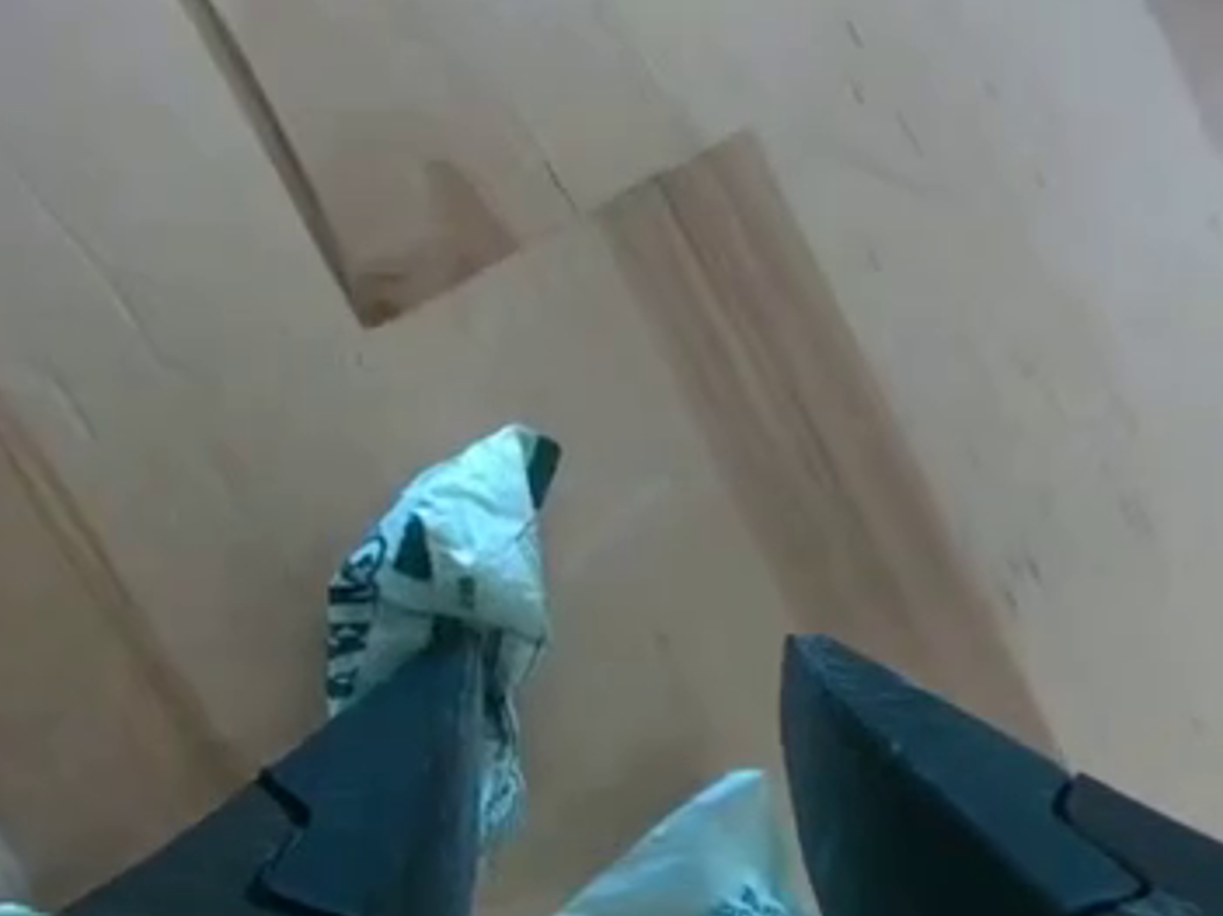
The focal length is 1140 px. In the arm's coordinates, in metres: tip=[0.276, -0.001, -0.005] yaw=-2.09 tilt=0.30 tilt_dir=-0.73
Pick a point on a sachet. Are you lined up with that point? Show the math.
Sachet: at (454, 579)
Where the gripper would land: (647, 681)
Error right in the image: about -0.019 m
Error up in the image: about 0.012 m
Image right, in the arm's axes = (cos(yaw), sin(yaw)) = (cos(-2.09), sin(-2.09)) = (-0.496, -0.868)
Image up, in the arm's axes = (-sin(yaw), cos(yaw)) = (0.868, -0.496)
Move = error right * image right + error up * image up = -0.019 * (-0.496, -0.868) + 0.012 * (0.868, -0.496) = (0.020, 0.011) m
New position = tip + move = (0.276, -0.001) + (0.020, 0.011) = (0.296, 0.010) m
Length of the move = sqrt(0.020^2 + 0.011^2) = 0.023 m
Lined up (within 0.02 m)? 0.023 >= 0.02, so no
